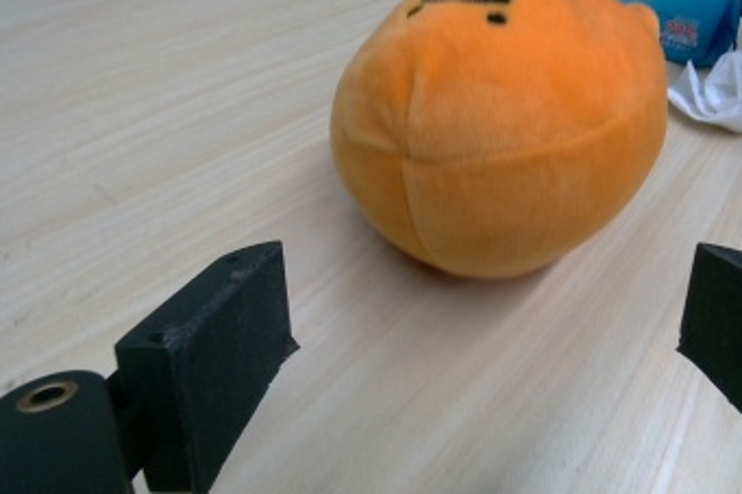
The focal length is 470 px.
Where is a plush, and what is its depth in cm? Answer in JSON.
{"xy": [501, 125], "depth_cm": 12.9}
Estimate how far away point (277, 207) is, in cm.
21.8
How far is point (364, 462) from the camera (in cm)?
15.0
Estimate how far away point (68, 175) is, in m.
0.22
